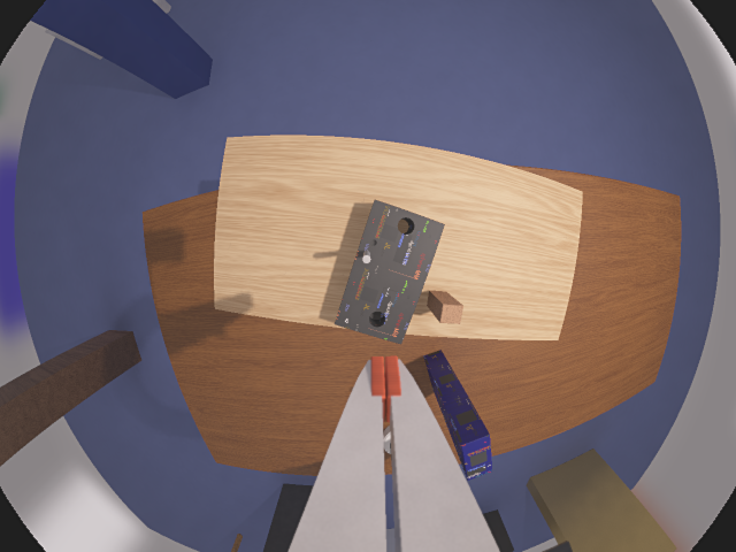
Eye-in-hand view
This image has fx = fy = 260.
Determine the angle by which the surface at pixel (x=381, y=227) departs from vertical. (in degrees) 90
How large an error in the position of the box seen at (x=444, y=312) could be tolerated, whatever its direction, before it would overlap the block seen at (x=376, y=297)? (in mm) 24
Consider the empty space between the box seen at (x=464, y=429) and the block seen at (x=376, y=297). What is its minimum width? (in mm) 64
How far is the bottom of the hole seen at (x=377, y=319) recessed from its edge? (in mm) 30
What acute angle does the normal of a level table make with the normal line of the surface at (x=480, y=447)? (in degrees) 0
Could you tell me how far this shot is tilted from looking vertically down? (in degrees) 10
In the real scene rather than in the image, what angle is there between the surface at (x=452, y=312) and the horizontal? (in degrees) 1
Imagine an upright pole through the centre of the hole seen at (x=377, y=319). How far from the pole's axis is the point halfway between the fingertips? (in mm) 48
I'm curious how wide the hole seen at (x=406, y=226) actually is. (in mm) 22
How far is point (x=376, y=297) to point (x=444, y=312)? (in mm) 91
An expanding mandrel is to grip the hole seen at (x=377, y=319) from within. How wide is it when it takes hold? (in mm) 23
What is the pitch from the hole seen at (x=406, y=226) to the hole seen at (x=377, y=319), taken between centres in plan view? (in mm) 130
